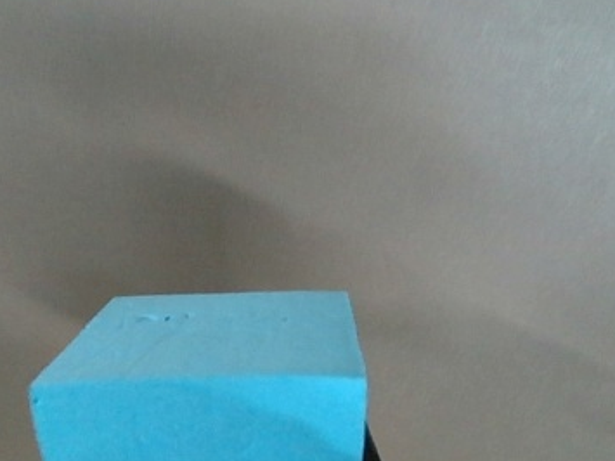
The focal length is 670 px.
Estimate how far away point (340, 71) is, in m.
0.242
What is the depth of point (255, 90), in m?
0.249
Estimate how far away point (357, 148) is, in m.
0.246
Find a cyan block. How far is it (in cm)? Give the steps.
Pixel: (200, 416)
Opposite edges: (42, 453), (361, 453)
Apparent size = 361 - 42 = 319 px
Real size ≈ 5.8 cm
Distance = focal length × real size / apparent size = 670 × 5.8 / 319 = 12.2 cm
